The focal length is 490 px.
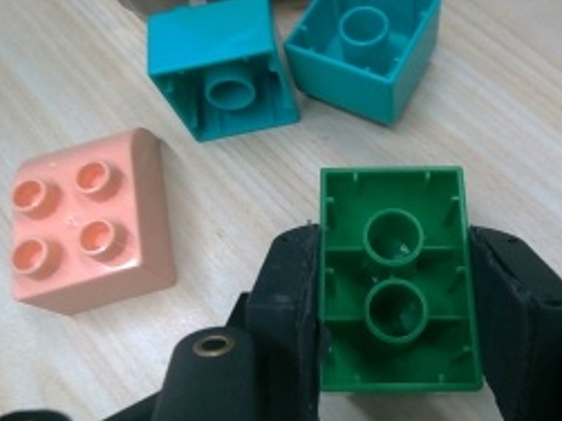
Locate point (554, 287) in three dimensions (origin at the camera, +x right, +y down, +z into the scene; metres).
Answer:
(0.041, 0.012, 0.068)

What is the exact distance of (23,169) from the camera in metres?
0.139

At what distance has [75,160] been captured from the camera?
0.445 ft

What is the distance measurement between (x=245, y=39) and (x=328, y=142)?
0.121 feet

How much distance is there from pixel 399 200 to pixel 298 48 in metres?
0.053

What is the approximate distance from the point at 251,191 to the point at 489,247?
7.5cm

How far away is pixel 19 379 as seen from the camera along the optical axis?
135 mm

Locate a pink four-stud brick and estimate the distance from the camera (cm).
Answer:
(90,222), 12.0 cm

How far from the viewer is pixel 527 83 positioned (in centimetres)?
13.6

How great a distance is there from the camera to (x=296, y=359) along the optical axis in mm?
72

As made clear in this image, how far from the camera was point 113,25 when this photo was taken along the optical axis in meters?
0.180

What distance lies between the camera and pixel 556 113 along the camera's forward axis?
130mm

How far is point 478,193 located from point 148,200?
88 mm

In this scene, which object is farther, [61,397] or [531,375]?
[61,397]

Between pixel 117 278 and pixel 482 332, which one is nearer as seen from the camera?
pixel 482 332

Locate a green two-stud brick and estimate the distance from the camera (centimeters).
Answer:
(395,289), 8.6 centimeters

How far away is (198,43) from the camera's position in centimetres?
12.5

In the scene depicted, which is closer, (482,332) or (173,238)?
(482,332)

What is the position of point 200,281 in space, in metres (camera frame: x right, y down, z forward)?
(-0.021, 0.019, 0.134)
